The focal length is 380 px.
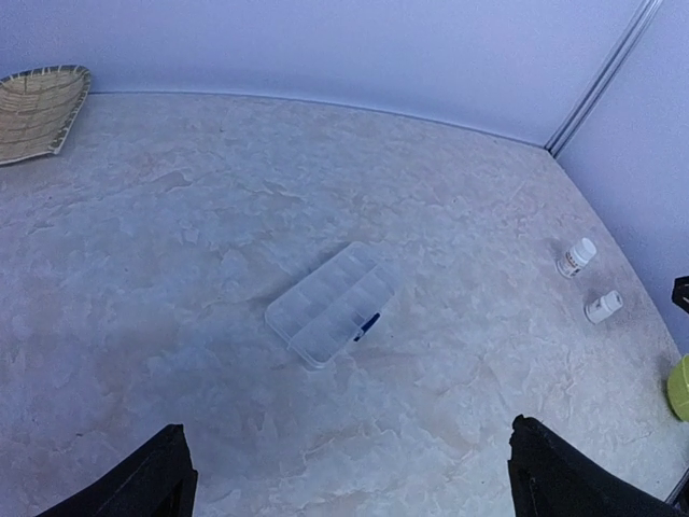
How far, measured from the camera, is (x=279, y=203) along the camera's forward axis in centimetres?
39.8

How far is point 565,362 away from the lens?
1.260ft

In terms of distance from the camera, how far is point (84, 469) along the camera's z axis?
0.613ft

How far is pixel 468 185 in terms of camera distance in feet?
1.790

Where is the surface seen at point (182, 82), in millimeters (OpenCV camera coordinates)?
(-244, -265, 493)

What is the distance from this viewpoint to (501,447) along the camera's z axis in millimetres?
295

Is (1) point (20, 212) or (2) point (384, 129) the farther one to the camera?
(2) point (384, 129)

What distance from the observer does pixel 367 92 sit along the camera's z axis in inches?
23.74

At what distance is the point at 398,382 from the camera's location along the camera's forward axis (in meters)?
0.310

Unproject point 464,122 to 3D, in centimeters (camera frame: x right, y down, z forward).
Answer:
(24.1, -27.7, 71.2)

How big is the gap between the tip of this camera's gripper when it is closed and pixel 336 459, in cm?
18.6

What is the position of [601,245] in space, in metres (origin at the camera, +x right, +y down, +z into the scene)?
(0.474, -0.026, 0.597)

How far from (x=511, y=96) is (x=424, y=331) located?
22.98 inches

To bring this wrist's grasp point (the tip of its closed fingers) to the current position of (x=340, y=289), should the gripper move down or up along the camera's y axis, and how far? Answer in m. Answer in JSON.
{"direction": "up", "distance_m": 0.023}

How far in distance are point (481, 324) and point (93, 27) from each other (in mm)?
622

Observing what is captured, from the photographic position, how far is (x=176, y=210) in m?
0.348

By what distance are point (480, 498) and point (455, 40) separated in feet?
2.111

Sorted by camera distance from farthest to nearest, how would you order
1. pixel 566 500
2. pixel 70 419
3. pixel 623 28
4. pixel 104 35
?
pixel 623 28 → pixel 104 35 → pixel 70 419 → pixel 566 500

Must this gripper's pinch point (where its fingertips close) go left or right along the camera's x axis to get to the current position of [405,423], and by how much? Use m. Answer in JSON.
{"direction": "right", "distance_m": 0.047}

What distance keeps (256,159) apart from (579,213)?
597 millimetres

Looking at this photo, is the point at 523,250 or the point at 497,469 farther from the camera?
the point at 523,250

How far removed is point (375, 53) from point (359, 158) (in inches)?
7.96

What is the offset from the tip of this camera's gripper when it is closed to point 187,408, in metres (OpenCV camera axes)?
(-0.114, 0.056, 0.148)

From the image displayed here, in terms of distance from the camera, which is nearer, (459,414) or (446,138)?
(459,414)

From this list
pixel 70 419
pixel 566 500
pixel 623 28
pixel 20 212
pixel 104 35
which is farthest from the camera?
pixel 623 28

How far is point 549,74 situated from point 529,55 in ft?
0.279

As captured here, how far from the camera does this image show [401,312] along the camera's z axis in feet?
1.172
